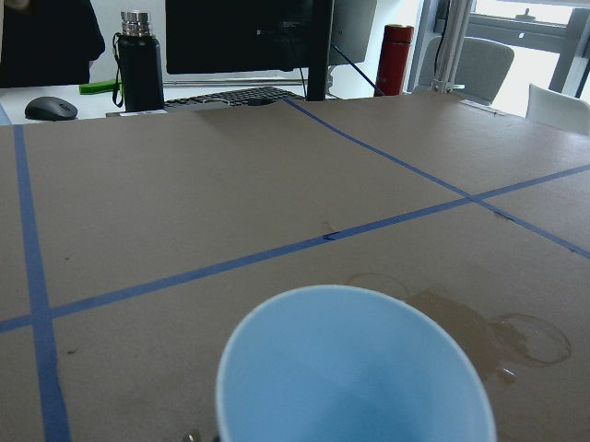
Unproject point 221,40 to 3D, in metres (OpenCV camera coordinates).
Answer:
(-0.131, -0.319, 0.755)

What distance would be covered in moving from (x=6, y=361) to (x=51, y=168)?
271 millimetres

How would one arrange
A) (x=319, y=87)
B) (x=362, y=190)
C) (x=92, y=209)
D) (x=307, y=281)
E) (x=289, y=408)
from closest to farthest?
1. (x=289, y=408)
2. (x=307, y=281)
3. (x=92, y=209)
4. (x=362, y=190)
5. (x=319, y=87)

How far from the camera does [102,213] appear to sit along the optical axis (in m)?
0.369

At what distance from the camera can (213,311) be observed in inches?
10.63

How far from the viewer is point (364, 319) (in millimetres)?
160

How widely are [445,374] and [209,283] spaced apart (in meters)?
0.186

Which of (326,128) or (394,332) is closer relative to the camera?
(394,332)

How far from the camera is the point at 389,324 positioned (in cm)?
15.8

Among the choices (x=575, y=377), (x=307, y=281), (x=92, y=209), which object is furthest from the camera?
(x=92, y=209)

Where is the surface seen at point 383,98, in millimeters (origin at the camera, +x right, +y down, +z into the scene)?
(174, -237, 834)

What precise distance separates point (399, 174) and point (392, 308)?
36.1cm

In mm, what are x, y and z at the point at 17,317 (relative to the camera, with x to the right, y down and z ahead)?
(-166, 59, 253)

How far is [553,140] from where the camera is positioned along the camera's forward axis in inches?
26.46

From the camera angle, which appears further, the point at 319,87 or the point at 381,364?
the point at 319,87

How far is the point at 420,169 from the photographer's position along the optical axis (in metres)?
0.516

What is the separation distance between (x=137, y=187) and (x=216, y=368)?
9.59 inches

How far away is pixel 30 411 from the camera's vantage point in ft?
0.658

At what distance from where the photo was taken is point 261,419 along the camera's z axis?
14.6 cm

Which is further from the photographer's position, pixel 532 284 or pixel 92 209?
pixel 92 209

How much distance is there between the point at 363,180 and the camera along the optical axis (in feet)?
1.548

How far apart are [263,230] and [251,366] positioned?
22.3cm

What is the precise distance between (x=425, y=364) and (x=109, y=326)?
0.187 m
